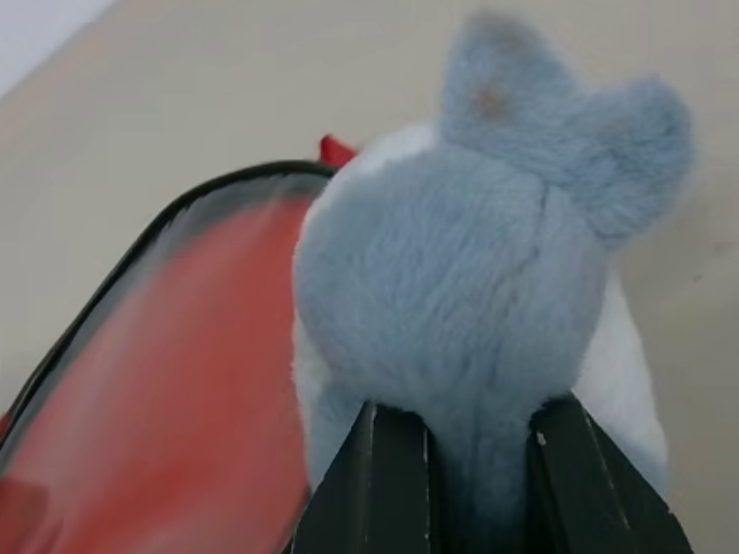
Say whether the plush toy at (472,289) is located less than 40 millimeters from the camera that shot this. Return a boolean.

false

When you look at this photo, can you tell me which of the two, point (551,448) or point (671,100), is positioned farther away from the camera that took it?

point (671,100)

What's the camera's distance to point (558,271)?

80 millimeters

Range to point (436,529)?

61 millimeters

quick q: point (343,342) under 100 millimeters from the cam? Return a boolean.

true

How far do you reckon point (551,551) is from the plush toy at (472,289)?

29 millimeters

